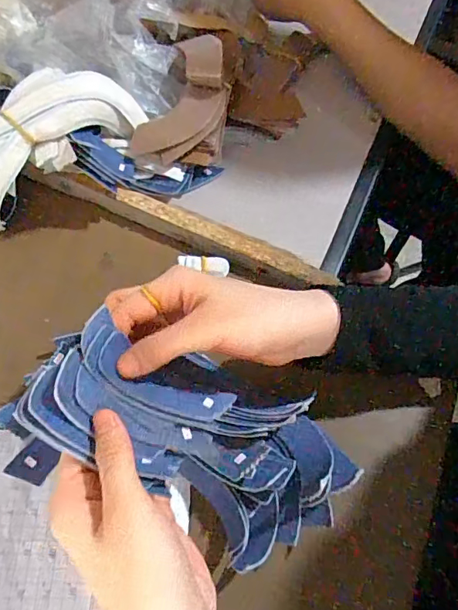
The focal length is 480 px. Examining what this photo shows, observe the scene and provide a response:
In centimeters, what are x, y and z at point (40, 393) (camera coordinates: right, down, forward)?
(-9.5, 4.4, 24.1)

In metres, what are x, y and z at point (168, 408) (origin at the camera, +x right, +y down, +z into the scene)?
(-0.036, 0.061, 0.288)

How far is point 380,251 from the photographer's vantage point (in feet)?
3.758

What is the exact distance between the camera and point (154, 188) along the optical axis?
440 mm

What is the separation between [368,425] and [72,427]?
23.1 cm

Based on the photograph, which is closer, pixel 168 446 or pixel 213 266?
pixel 168 446

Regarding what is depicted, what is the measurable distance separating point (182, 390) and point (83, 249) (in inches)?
7.55

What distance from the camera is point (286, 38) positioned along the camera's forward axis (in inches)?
21.44

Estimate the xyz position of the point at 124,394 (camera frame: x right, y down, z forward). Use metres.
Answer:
(-0.061, 0.052, 0.278)

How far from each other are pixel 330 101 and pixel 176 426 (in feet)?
1.299

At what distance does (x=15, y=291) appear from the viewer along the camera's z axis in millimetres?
415

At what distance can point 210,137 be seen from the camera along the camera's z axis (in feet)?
1.456

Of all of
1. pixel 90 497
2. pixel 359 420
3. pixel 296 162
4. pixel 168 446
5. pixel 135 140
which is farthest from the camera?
pixel 296 162

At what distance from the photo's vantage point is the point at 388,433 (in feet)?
1.240

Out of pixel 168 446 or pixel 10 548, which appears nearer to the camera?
pixel 168 446

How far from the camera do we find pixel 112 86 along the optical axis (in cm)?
41.1

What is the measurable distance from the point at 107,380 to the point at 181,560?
0.100 m

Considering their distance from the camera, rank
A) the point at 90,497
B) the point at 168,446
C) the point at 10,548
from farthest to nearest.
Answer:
the point at 10,548, the point at 168,446, the point at 90,497

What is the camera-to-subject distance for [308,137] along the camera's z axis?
19.87 inches

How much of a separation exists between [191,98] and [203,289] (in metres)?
0.235

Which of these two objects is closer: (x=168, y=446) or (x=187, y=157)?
(x=168, y=446)

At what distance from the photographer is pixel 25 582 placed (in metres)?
0.304

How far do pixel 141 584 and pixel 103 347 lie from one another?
0.392 feet
